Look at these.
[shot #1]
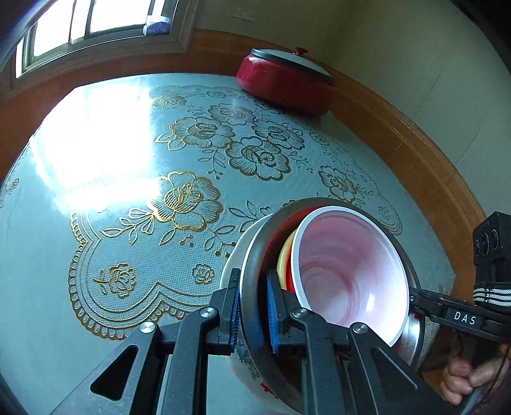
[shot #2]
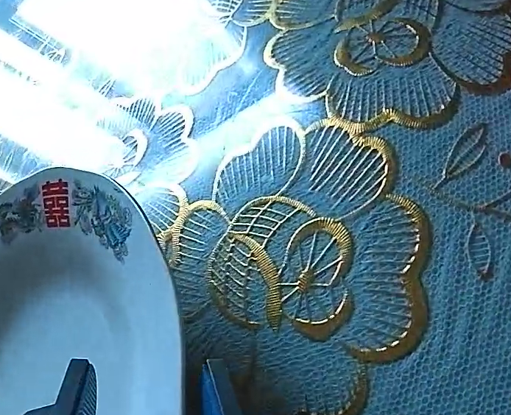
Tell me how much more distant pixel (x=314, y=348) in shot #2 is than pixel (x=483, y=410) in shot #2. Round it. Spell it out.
three centimetres

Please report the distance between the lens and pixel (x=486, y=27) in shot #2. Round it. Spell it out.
fifteen centimetres

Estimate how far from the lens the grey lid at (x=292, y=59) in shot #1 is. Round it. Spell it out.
thirty-nine centimetres

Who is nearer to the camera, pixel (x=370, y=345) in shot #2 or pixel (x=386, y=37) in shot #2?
pixel (x=370, y=345) in shot #2

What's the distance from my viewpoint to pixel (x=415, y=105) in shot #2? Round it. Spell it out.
fifteen centimetres

